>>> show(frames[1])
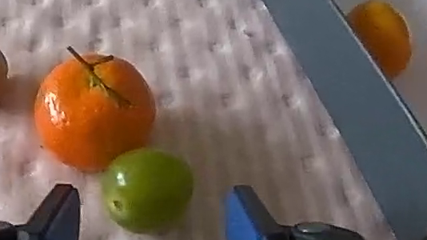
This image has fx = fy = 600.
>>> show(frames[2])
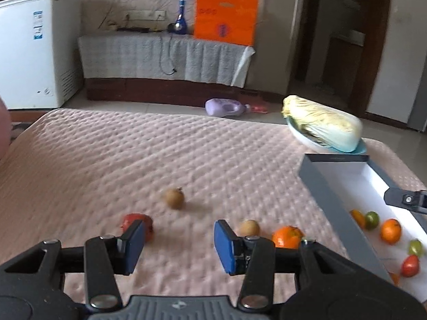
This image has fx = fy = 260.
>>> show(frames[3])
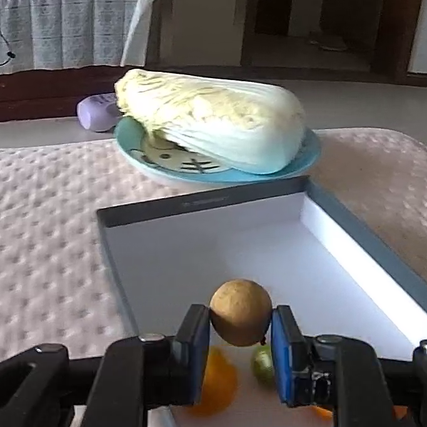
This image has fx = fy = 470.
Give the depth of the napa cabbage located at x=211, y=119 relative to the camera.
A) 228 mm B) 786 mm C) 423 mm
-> C
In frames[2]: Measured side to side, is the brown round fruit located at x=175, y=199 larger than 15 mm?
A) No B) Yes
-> B
